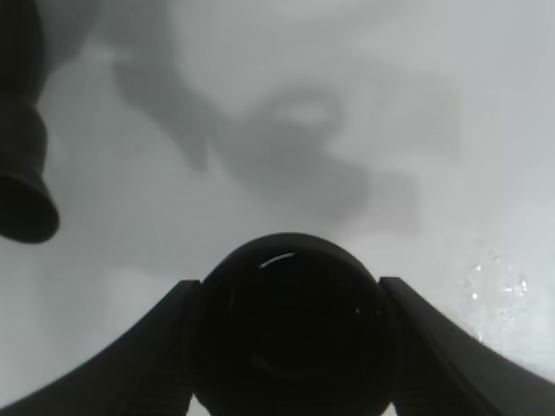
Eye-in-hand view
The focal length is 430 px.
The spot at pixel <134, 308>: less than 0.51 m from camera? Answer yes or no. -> yes
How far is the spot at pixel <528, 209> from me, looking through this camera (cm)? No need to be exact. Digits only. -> 19
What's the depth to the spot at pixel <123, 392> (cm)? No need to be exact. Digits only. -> 7
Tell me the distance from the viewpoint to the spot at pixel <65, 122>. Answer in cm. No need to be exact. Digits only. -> 21
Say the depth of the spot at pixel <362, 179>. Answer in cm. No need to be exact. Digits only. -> 19
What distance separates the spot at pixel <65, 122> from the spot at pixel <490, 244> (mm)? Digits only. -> 203
